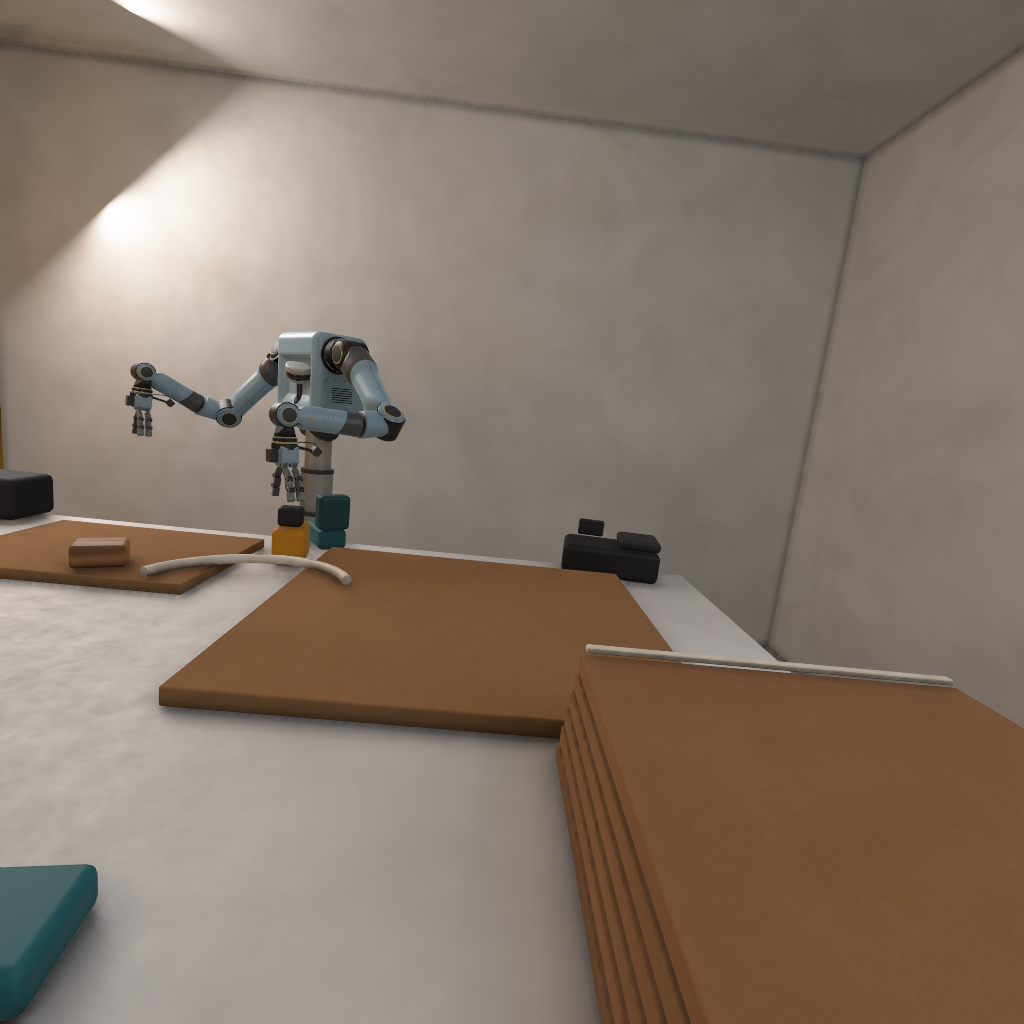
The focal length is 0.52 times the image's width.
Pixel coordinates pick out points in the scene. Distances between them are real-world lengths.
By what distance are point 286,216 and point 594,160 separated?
158.6cm

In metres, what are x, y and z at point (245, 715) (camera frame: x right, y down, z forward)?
(-0.363, 0.277, 0.753)

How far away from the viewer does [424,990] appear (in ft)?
1.39

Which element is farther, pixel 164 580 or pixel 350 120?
pixel 350 120

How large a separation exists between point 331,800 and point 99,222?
3.38 m

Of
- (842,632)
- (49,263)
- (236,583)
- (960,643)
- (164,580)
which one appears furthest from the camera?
(49,263)

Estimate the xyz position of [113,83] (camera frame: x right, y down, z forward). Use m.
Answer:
(-1.932, -2.078, 2.683)

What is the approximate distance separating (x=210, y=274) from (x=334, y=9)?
4.341ft

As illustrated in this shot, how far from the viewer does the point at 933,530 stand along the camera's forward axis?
85.15 inches

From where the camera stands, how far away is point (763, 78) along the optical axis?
2.30 m

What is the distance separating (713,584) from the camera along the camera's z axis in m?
3.21

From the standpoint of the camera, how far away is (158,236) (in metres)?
2.81

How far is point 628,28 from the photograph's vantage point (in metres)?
2.10

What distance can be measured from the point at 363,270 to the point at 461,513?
1.37 m

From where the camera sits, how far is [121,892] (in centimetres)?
47.7

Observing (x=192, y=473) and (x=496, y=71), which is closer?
(x=496, y=71)

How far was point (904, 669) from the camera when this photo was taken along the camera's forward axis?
2238 mm

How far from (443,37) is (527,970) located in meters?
2.95

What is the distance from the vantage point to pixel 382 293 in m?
2.88

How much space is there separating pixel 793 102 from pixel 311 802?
3.16 metres

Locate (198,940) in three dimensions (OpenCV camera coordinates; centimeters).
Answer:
(-25.1, 34.3, 44.3)

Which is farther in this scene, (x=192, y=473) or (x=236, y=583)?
(x=192, y=473)

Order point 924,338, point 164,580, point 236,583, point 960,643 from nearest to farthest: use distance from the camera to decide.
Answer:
1. point 164,580
2. point 236,583
3. point 960,643
4. point 924,338
